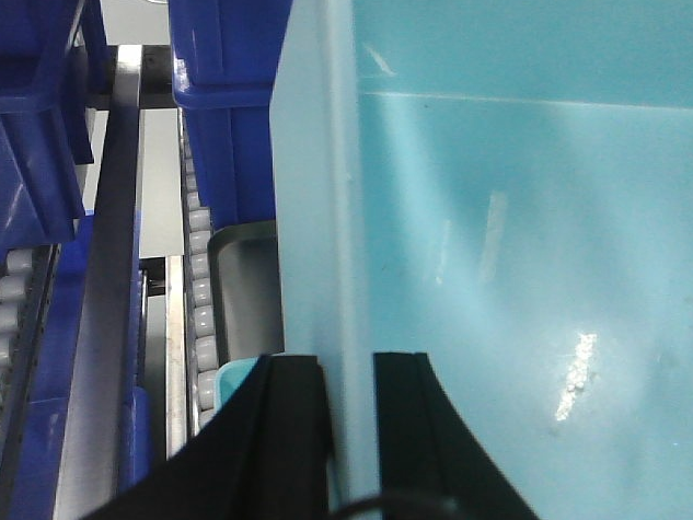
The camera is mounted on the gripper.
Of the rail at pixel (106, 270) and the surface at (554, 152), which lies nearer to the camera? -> the surface at (554, 152)
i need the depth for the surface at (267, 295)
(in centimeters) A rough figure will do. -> 53 centimeters
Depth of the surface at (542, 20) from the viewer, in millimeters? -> 209 millimeters
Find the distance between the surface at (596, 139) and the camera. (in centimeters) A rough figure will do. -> 23 centimeters
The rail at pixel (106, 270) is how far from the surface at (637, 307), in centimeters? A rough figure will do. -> 44 centimeters
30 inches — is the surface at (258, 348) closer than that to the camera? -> yes
